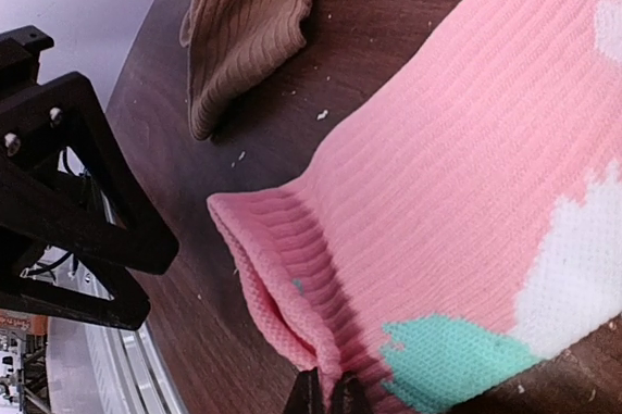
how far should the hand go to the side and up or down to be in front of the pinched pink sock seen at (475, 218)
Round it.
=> right 1 inch / up 2 inches
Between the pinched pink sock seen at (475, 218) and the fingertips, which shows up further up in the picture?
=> the pinched pink sock seen at (475, 218)
